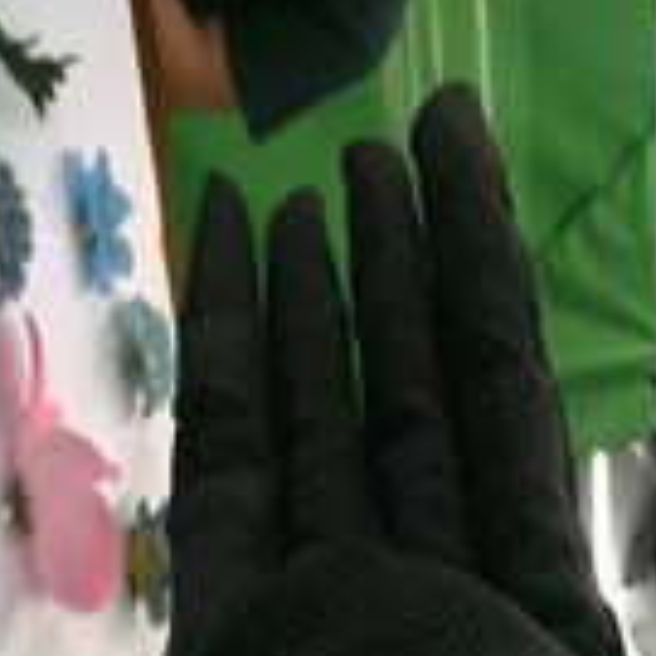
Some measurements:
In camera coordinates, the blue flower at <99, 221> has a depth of 31.1 cm.
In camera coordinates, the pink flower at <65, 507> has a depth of 23.5 cm.
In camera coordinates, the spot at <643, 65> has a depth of 137.8 cm.
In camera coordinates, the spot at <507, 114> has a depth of 141.2 cm.
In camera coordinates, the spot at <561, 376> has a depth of 148.0 cm.
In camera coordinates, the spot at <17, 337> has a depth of 25.5 cm.
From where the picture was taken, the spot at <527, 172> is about 142.6 cm away.
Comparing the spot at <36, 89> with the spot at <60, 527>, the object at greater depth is the spot at <36, 89>.
